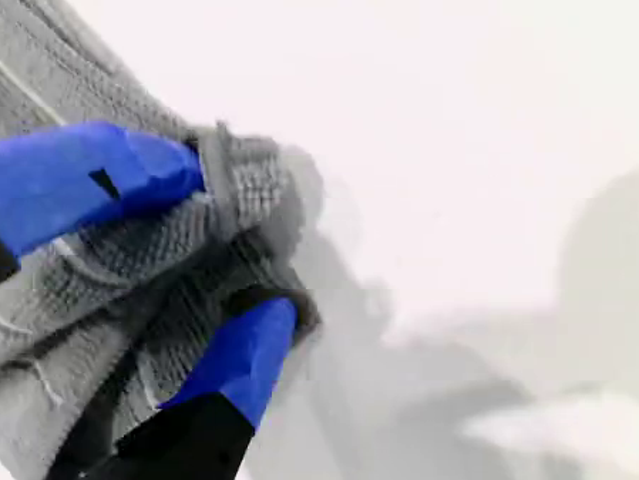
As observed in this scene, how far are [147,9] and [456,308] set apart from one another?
0.099 meters

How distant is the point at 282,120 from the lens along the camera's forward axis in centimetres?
14.6

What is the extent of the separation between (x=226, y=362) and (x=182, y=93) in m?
0.067

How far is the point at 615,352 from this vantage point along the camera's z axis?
0.442ft

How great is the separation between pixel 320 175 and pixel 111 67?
0.059 metres

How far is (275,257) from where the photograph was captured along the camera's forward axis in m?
0.157

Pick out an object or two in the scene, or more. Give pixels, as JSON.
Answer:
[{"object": "towel", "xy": [86, 315]}]

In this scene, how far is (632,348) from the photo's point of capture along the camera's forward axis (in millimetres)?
133

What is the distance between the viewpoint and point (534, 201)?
0.132 meters

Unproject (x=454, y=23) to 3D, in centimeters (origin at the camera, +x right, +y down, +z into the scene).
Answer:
(2.7, -4.3, 12.9)

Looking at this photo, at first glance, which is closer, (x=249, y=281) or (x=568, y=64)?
(x=568, y=64)

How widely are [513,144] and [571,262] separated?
0.028m

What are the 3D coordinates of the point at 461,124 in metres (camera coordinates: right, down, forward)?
(0.030, -0.024, 0.133)

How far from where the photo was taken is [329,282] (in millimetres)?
153

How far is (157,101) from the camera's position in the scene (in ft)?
0.507

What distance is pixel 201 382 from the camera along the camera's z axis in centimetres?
11.9

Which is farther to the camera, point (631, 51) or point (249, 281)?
point (249, 281)
